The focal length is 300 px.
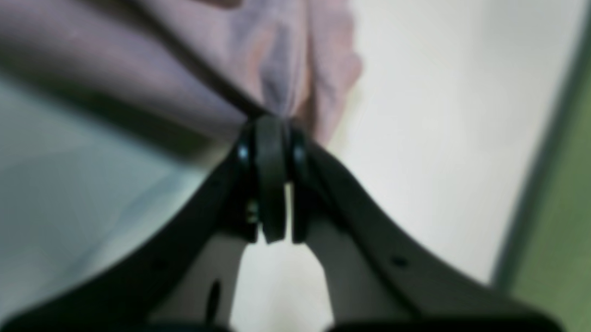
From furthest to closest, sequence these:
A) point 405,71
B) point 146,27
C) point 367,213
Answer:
point 405,71
point 146,27
point 367,213

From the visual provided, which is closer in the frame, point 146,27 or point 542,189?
point 146,27

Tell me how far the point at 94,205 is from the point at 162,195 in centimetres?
2.9

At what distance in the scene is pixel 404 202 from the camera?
187 mm

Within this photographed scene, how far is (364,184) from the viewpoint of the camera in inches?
6.98

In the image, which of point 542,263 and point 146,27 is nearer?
point 146,27

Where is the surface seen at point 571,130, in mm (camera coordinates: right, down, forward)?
(206, -27, 229)

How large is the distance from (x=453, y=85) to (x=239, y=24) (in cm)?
14.0

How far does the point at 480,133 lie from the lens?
0.203m

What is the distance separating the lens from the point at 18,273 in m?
0.125

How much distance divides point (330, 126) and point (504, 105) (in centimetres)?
13.4

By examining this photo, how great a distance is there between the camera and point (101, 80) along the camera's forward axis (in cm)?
11.8

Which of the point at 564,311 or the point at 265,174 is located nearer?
the point at 265,174

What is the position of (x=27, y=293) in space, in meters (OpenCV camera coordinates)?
(-0.118, 0.056, 0.126)

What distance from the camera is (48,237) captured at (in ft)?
0.417

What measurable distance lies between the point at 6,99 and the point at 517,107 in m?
0.290

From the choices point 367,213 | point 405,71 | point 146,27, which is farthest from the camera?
point 405,71

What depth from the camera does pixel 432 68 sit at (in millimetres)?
186

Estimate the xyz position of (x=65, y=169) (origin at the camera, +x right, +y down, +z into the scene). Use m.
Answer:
(-0.101, 0.002, 0.127)

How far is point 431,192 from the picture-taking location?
19.4 centimetres

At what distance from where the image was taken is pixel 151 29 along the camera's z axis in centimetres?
11.7

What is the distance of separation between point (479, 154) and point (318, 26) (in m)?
0.139

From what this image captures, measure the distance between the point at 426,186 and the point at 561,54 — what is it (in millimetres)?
147
